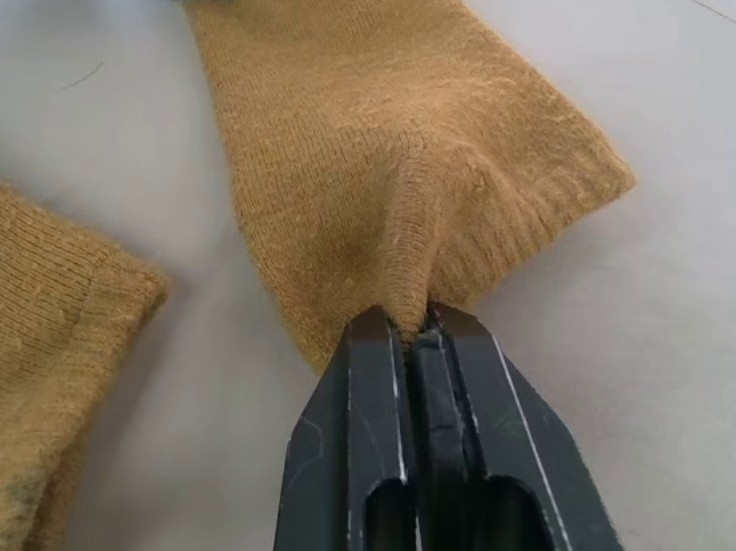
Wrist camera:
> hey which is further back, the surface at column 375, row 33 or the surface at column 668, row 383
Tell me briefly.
I think the surface at column 375, row 33.
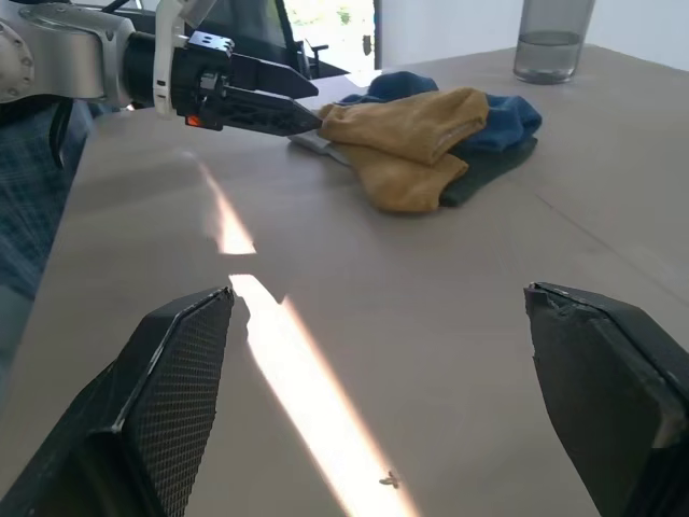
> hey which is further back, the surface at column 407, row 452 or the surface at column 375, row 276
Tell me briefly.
I think the surface at column 375, row 276.
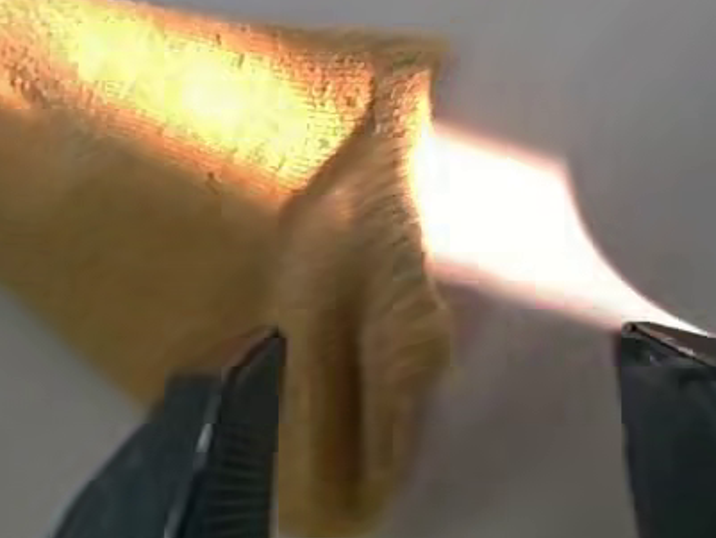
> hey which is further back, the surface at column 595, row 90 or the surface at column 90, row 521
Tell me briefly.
I think the surface at column 595, row 90.
